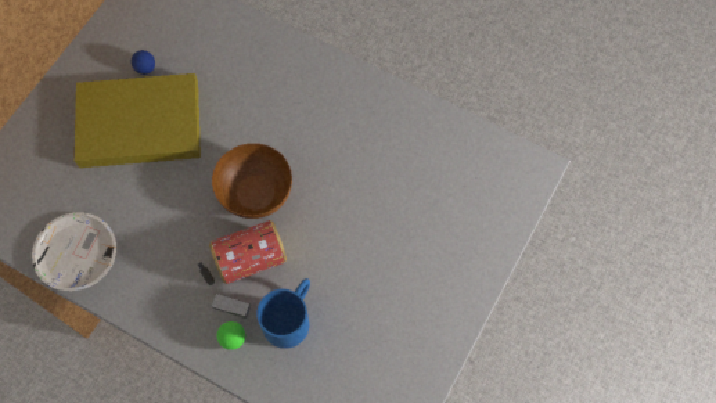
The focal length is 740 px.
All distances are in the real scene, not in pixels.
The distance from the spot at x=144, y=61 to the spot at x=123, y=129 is 13.5 cm.
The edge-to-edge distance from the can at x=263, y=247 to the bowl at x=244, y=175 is 1.1 cm.
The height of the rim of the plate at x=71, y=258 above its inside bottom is 1.1 cm.
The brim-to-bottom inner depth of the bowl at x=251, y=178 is 5.4 cm.
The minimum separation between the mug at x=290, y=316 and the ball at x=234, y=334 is 2.7 cm.
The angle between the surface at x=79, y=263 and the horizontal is 0°.
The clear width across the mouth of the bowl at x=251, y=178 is 13.1 cm.
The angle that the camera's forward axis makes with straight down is 24°.
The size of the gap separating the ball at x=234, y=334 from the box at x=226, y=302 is 1.7 cm.
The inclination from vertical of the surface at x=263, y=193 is 90°.
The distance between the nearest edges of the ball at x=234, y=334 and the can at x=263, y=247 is 6.3 cm.
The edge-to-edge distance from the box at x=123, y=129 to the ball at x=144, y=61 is 1.5 cm.
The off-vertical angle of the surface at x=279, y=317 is 90°.
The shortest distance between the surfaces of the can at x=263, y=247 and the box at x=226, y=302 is 2.0 cm.
